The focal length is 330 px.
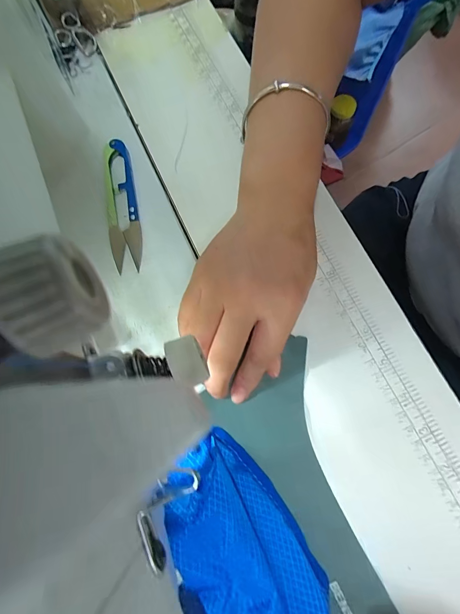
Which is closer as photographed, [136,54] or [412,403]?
[412,403]

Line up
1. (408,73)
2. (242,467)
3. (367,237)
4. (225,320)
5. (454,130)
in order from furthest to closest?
(454,130), (408,73), (367,237), (242,467), (225,320)

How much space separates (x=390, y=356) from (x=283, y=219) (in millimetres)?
128

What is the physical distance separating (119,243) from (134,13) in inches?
9.59

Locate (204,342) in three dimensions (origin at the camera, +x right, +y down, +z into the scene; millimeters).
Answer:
(-16, 22, 201)

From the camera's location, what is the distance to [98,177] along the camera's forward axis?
28.5 centimetres

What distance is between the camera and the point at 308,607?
7.22 inches

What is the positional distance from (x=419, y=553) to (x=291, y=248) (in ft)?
0.69

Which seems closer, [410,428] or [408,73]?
[410,428]

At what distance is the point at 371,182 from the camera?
3.650ft

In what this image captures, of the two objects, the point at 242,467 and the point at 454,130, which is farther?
the point at 454,130

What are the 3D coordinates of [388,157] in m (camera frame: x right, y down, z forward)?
(0.539, -0.510, 1.109)

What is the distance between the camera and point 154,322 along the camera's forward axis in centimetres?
25.6

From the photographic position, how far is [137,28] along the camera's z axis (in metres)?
0.32

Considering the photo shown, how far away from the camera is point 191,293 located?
0.21m

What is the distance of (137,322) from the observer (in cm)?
25.5

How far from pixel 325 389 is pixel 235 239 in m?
0.12

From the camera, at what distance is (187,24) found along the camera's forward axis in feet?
1.05

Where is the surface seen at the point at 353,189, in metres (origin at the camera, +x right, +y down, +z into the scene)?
(0.416, -0.397, 1.101)

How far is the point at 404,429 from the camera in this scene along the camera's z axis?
22.7cm

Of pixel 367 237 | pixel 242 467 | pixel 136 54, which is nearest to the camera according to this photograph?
pixel 242 467

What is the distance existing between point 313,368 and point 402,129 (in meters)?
1.16

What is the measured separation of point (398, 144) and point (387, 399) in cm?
115.1
